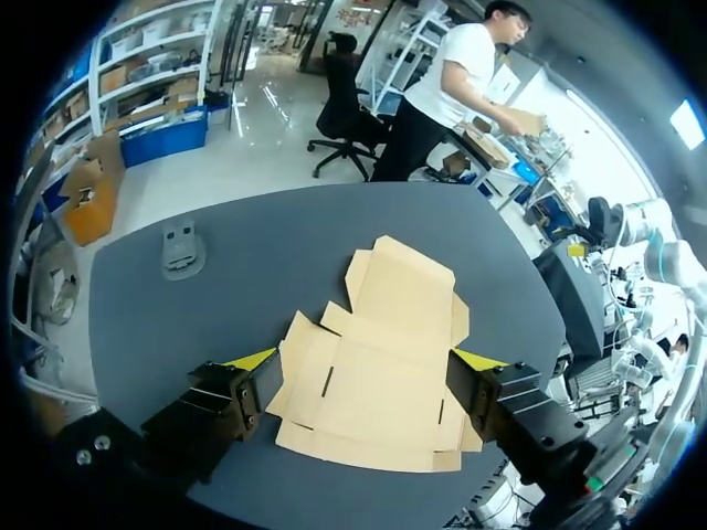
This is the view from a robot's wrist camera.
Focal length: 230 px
For this photo, is the metal phone stand located at (182,248) or pixel (193,219) closer to the camera?
The metal phone stand located at (182,248)

I'd like the distance from the camera to pixel (350,231). Use metres.
0.442 m

distance from camera to pixel (284,104) in metres?
2.161 m

what is distance of pixel (264,309) to the camera
Use metres.
0.309 m

pixel (530,221) or pixel (341,142) nearer to camera
Pixel (341,142)

